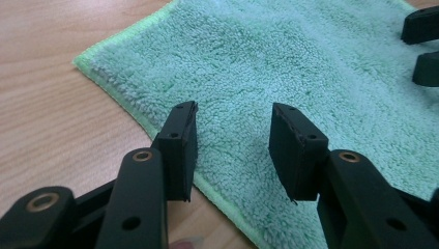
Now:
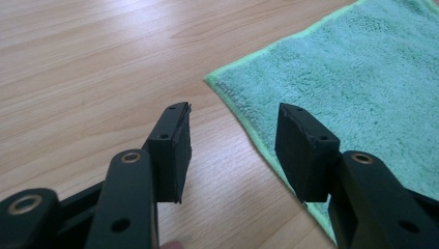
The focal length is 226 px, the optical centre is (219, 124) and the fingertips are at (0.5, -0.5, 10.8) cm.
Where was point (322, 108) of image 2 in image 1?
[244, 84]
